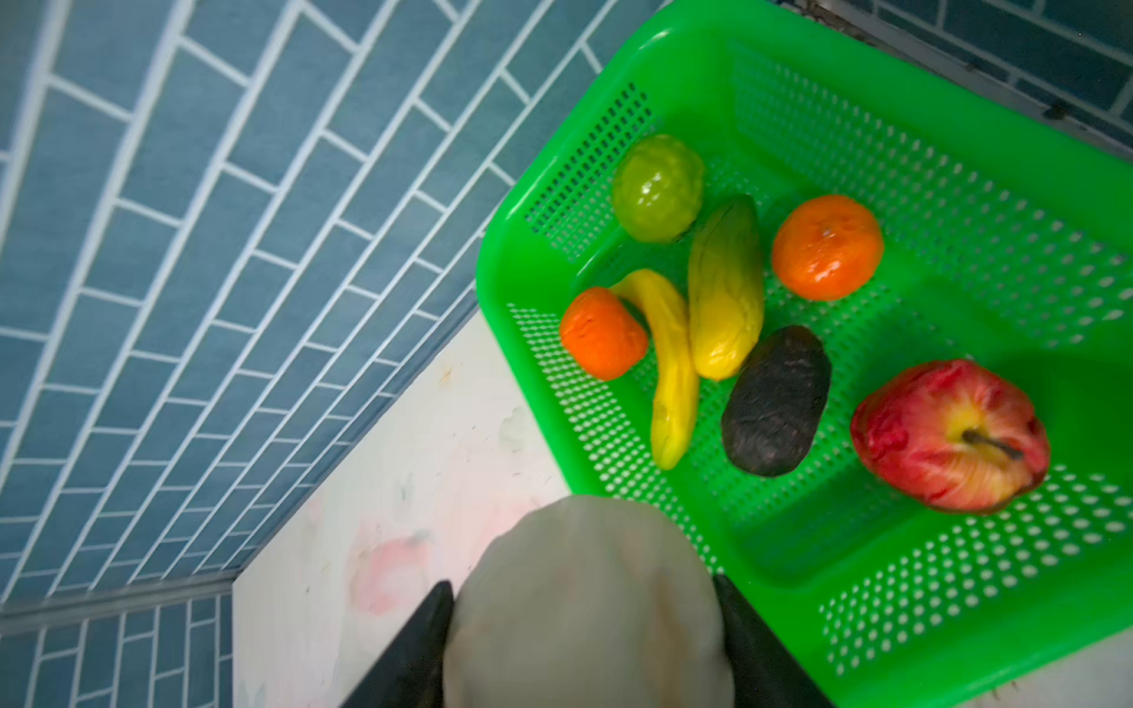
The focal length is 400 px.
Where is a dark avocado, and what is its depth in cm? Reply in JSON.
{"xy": [769, 423], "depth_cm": 23.2}
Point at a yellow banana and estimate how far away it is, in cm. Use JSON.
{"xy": [643, 286], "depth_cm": 32.1}
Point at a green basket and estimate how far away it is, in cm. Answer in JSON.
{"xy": [914, 603], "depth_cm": 18.1}
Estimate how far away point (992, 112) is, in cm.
17.0
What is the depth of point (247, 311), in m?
0.398
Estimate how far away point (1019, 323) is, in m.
0.211
